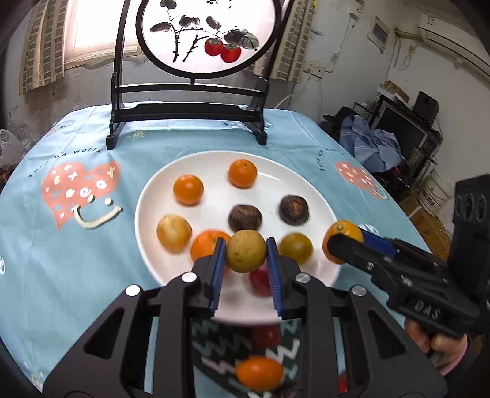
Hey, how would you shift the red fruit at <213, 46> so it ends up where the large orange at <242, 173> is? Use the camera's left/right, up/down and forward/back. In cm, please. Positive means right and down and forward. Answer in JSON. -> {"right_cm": 6.1, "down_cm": 27.5, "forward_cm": -2.1}
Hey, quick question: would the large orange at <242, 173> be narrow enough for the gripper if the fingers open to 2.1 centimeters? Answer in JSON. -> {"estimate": false}
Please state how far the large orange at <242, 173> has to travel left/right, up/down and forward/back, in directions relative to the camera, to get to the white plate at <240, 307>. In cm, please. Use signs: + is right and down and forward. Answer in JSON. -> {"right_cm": 0.0, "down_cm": 13.8, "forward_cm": -12.2}
